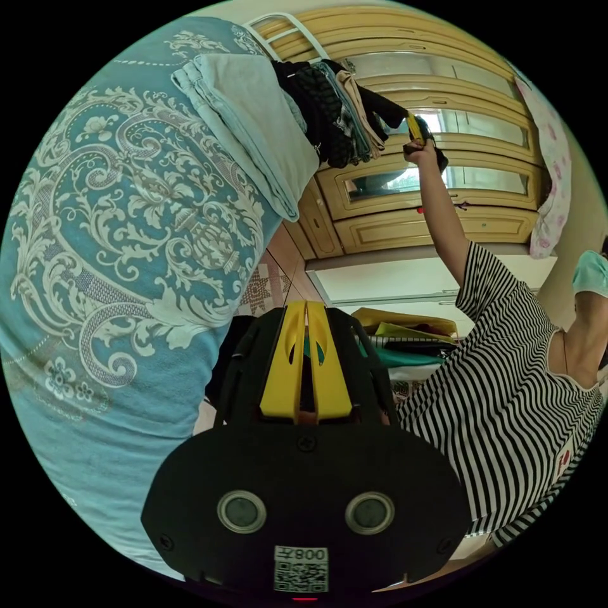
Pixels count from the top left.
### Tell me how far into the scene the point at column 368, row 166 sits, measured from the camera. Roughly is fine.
Roughly 1.36 m from the viewpoint.

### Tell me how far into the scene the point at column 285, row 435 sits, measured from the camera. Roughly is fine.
Roughly 0.05 m from the viewpoint.

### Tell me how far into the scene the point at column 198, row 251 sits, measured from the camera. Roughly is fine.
Roughly 0.35 m from the viewpoint.

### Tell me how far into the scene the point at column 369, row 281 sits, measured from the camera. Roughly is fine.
Roughly 2.86 m from the viewpoint.

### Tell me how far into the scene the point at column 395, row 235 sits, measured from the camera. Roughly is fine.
Roughly 2.09 m from the viewpoint.

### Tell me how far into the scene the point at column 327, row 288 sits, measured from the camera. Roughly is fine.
Roughly 3.35 m from the viewpoint.

